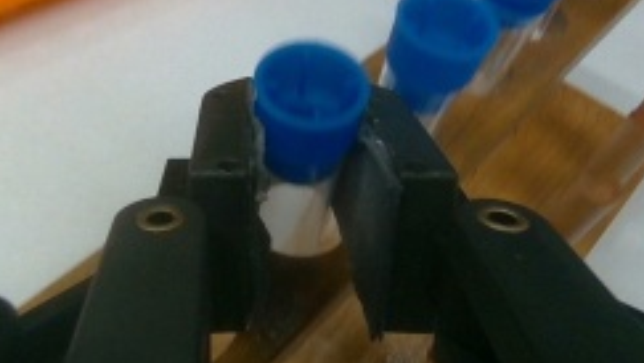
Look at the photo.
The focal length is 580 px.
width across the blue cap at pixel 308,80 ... 0.6 inches.
